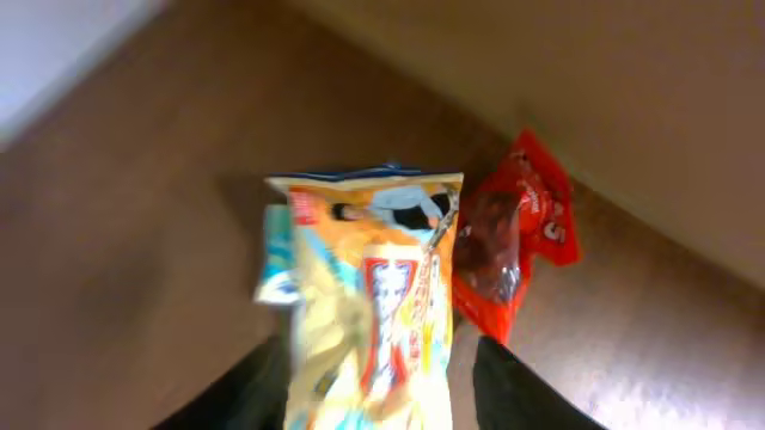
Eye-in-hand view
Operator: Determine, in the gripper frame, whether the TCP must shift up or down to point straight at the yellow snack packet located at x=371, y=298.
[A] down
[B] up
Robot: A
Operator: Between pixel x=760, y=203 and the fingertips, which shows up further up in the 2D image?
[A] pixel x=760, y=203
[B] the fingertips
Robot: A
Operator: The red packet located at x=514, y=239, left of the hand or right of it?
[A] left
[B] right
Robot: B
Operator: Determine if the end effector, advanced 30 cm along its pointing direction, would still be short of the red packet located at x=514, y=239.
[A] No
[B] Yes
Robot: A
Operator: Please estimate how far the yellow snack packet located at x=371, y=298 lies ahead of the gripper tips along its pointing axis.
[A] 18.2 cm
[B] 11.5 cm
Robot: B
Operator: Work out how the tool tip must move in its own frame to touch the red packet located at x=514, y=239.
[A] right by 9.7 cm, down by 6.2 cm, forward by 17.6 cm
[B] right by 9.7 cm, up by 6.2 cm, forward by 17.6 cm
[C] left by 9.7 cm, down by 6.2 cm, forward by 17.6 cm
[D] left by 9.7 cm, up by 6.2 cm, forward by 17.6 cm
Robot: A
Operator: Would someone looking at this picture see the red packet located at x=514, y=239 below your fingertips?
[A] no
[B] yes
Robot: A
